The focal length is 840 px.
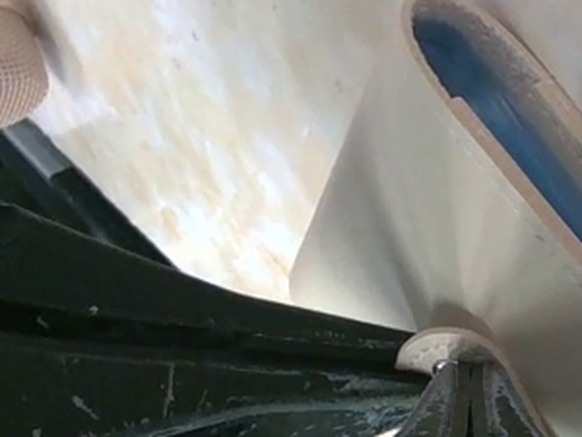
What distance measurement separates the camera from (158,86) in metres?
0.28

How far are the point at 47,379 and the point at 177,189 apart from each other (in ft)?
0.65

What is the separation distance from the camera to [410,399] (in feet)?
0.49

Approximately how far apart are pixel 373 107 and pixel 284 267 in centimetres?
12.3

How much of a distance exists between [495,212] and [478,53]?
2.4cm

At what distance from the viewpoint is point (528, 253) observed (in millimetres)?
120

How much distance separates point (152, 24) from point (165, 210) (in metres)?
0.10

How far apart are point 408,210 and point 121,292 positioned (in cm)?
4.7

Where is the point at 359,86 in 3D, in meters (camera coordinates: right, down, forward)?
(0.014, -0.026, 0.170)

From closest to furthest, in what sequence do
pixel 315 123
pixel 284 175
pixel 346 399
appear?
1. pixel 346 399
2. pixel 315 123
3. pixel 284 175

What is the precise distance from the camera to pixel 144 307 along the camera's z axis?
0.423 feet

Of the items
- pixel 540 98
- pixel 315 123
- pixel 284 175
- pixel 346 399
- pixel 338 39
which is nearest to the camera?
pixel 540 98

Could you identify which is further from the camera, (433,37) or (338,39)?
(338,39)

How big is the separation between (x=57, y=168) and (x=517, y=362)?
405 mm

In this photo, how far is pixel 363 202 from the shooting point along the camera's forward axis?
0.15m

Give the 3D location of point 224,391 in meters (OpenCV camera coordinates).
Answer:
(-0.009, 0.026, 0.129)

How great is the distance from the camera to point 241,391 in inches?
5.13

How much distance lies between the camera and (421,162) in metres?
0.13

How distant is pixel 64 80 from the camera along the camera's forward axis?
370mm

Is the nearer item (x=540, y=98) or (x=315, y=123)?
(x=540, y=98)

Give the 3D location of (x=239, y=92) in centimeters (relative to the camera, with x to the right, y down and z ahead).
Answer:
(-1.1, -3.2, 22.3)

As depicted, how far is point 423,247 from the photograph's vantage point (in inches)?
5.62

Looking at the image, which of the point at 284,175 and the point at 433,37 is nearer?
the point at 433,37
